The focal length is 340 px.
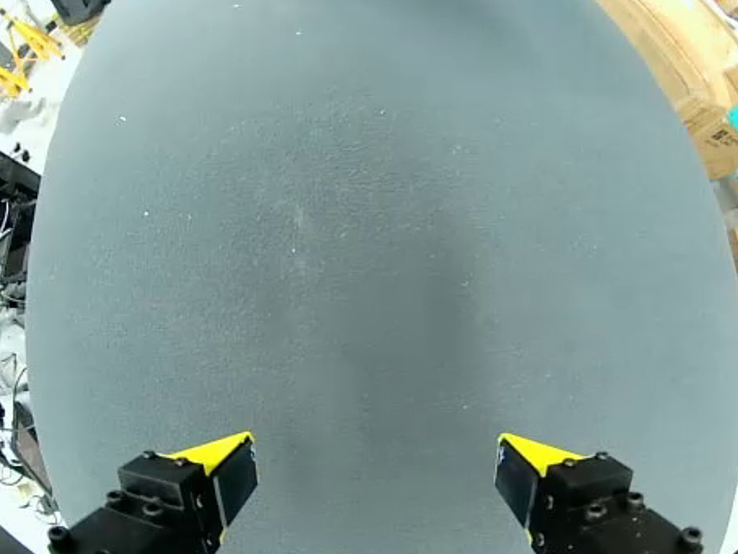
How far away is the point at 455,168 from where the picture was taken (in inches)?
8.47

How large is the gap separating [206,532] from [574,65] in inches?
16.40

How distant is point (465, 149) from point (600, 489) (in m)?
0.21

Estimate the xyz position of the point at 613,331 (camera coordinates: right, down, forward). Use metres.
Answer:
(0.174, 0.035, 0.197)

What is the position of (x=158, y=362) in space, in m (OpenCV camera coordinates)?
(-0.135, 0.052, 0.185)

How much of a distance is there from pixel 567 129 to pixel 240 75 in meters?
0.27

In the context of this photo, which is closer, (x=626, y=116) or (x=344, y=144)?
(x=344, y=144)

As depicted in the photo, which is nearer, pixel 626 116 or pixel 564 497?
pixel 564 497

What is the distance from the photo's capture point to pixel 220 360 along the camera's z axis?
0.612 feet

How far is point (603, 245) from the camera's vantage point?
20.9 cm

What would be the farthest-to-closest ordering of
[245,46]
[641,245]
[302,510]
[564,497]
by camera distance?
[245,46], [641,245], [302,510], [564,497]

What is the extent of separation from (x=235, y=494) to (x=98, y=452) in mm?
186

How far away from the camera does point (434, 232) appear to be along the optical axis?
0.674ft

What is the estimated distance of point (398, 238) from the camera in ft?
0.67

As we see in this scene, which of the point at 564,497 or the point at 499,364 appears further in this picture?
the point at 499,364

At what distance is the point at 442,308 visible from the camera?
0.20m

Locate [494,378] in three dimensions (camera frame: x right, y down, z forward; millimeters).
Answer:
(75, 60, 189)

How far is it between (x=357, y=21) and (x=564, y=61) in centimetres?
20.1

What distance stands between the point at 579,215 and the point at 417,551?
25.6cm

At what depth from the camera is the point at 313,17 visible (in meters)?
0.25

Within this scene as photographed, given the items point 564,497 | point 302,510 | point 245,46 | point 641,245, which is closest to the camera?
point 564,497

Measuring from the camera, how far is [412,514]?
17.1cm

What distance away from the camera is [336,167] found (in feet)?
0.70
